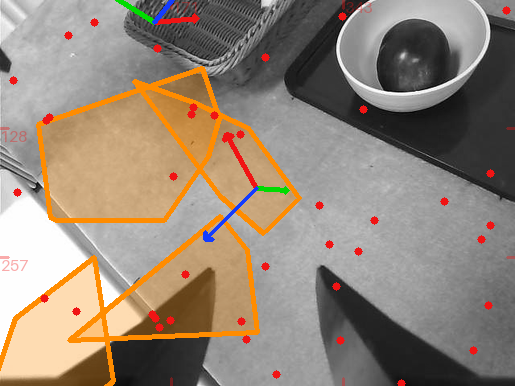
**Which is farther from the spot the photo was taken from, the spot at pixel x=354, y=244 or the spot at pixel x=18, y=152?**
It would be the spot at pixel x=18, y=152.

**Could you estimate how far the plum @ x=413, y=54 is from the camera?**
Somewhere near 11.8 inches.

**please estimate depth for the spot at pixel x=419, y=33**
I'd say 11.9 inches.

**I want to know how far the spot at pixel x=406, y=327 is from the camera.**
Roughly 10.6 inches from the viewpoint.

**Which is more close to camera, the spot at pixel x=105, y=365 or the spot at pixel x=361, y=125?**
The spot at pixel x=105, y=365 is nearer the lens.

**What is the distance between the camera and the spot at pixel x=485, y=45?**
It's about 10.9 inches away.

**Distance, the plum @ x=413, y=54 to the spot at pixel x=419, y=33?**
The distance is about 0.8 inches.

